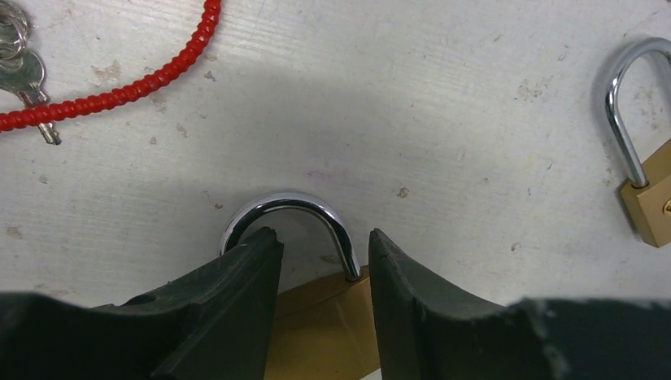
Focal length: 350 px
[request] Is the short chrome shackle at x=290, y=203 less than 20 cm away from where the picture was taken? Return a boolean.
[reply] true
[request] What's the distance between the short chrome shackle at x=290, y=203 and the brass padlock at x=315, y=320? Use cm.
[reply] 5.2 cm
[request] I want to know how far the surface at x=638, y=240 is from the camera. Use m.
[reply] It's about 0.214 m away.
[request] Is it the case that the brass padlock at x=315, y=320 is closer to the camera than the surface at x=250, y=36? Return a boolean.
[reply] false
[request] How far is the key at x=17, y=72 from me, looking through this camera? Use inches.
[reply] I'd say 4.3 in.
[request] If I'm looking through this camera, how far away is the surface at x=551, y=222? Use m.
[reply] It's roughly 0.192 m from the lens.
